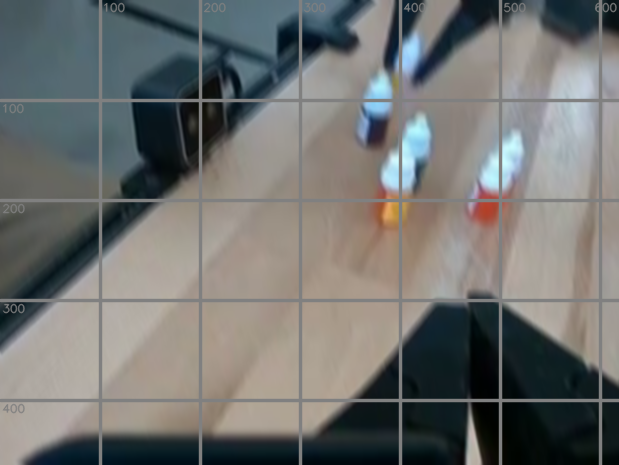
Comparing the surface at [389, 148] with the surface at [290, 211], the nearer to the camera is the surface at [290, 211].
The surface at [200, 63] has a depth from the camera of 32.8 cm.
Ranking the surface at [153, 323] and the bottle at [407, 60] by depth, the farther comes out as the bottle at [407, 60].
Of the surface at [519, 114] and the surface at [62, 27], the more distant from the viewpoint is the surface at [62, 27].
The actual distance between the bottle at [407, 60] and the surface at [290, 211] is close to 12.8 cm.
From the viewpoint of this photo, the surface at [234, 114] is 38.9 cm away.
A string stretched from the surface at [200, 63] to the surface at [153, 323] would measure 14.2 cm.
